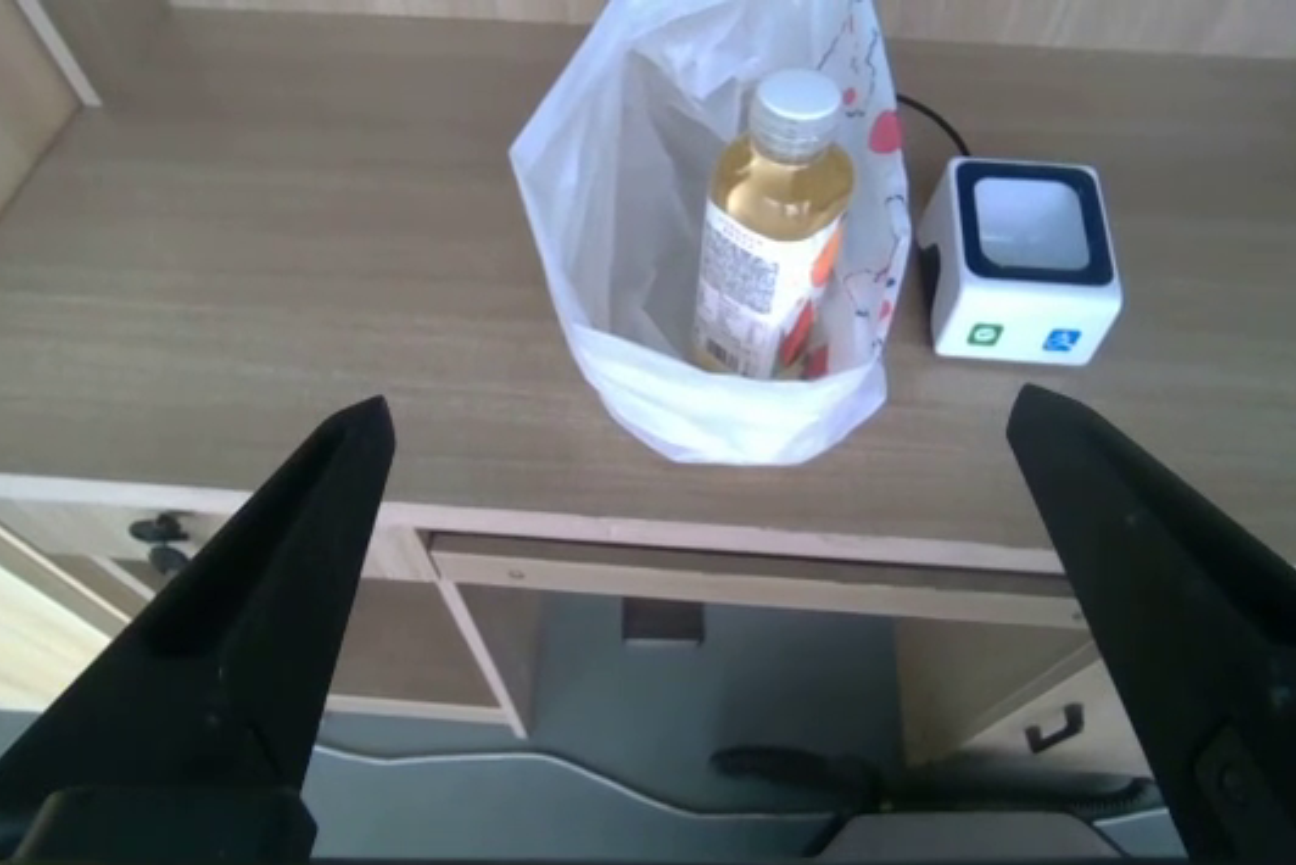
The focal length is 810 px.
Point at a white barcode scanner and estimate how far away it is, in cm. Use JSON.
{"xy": [1021, 281], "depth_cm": 44.3}
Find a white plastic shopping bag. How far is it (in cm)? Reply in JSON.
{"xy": [632, 130], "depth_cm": 52.5}
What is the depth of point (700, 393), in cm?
37.5
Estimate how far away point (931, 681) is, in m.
0.945
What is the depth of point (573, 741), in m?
1.022
